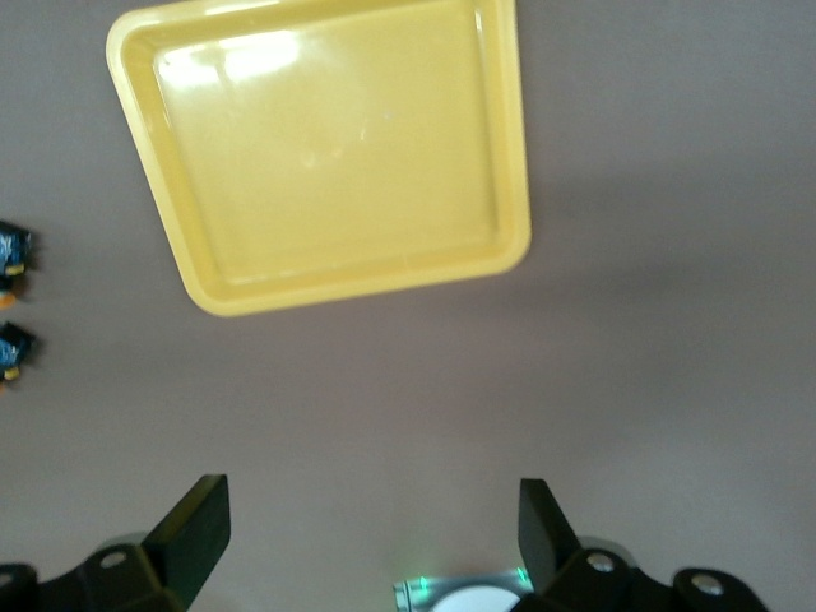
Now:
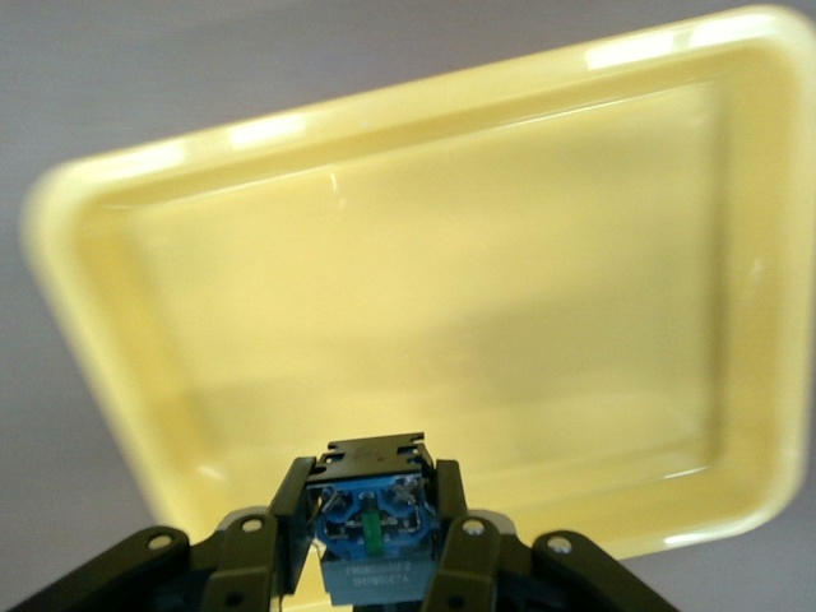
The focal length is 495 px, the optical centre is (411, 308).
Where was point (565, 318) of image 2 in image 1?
[397, 133]
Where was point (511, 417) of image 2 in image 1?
[369, 196]
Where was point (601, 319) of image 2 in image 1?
[418, 136]
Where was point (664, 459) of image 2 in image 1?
[463, 234]
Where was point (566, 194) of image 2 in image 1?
[394, 57]
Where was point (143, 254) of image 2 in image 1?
[163, 76]
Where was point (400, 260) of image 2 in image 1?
[303, 91]
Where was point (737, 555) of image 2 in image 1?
[515, 308]
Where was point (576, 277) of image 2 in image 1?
[402, 108]
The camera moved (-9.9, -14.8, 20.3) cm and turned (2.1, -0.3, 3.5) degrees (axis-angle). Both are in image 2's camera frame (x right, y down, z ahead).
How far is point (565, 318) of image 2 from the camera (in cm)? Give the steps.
Match in image 1: (397, 133)
Lens distortion: small
With the camera's turn undone = (397, 133) rotated by (-2.1, 0.3, -3.5) degrees = (390, 154)
Disparity in x = 390 − 565 = -175 px
Pixels from centre = 390 − 411 = -21 px
Depth = (focal length × move right − pixels from centre × move ahead) / disparity = (495 × (-9.9) − (-21) × 20.3) / (-175) = (-4900.5 − (-426.3)) / (-175) = -4474.2 / (-175) = 25.6 cm
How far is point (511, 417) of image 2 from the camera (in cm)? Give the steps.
Match in image 1: (369, 196)
Lens distortion: small
With the camera's turn undone = (369, 196) rotated by (-2.1, 0.3, -3.5) degrees = (366, 218)
Disparity in y = 218 − 417 = -199 px
Pixels from centre = 218 − 308 = -90 px
Depth = (focal length × move down − pixels from centre × move ahead) / disparity = (495 × (-14.8) − (-90) × 20.3) / (-199) = (-7326 − (-1827)) / (-199) = -5499 / (-199) = 27.6 cm
